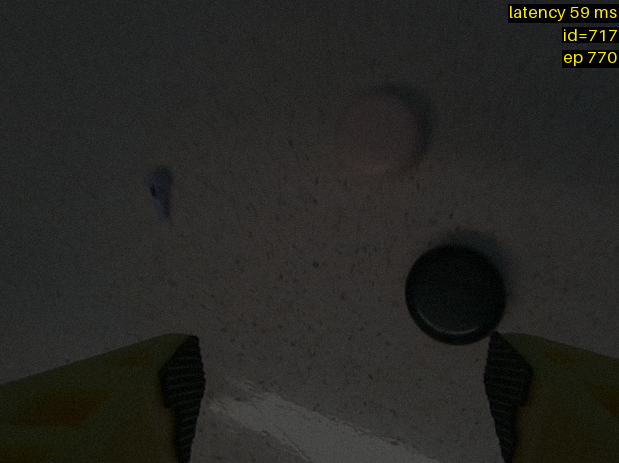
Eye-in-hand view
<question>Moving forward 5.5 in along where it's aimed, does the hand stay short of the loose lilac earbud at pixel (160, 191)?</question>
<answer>yes</answer>
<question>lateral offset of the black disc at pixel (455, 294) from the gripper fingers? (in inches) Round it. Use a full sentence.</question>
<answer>Compared with the fingertips, the black disc at pixel (455, 294) sits off to the side by 2 in to the right.</answer>
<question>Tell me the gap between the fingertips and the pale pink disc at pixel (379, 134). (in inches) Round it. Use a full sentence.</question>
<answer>Measured from the fingertips, the pale pink disc at pixel (379, 134) is 7 in away.</answer>
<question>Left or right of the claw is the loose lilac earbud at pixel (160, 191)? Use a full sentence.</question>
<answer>The lateral correction needed for the loose lilac earbud at pixel (160, 191) is to the left.</answer>
